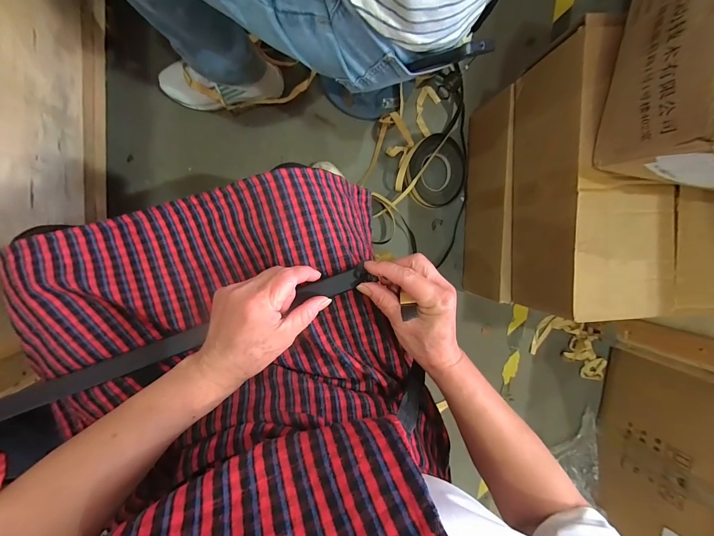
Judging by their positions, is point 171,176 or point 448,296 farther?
point 171,176

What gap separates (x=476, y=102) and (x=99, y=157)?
2.687 ft

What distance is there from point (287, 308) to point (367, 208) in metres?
0.185

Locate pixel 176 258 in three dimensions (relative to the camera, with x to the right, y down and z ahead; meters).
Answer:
(-0.192, -0.010, 0.332)

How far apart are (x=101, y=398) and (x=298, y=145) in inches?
23.43

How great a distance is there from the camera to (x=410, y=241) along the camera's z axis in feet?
2.519

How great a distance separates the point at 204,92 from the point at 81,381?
579 mm

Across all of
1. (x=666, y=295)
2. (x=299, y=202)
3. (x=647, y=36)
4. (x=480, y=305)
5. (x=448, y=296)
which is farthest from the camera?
(x=480, y=305)

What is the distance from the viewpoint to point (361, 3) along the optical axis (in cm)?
28.4

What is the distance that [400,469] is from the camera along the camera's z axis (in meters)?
0.166

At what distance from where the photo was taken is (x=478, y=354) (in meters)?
0.837

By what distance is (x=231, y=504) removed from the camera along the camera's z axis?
0.171 m

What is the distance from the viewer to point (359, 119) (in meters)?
0.726

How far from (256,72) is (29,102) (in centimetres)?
34.9

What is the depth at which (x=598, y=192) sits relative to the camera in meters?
0.482

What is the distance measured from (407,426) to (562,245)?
15.84 inches

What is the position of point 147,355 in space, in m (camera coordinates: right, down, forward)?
(-0.206, 0.086, 0.307)

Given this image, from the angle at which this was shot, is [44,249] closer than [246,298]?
No

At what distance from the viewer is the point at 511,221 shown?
632 millimetres

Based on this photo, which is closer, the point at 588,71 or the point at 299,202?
the point at 299,202

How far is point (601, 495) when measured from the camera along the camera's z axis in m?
0.885

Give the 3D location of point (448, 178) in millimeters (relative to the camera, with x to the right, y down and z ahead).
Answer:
(223, -218, 761)

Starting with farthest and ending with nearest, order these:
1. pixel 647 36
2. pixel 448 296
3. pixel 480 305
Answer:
pixel 480 305
pixel 647 36
pixel 448 296
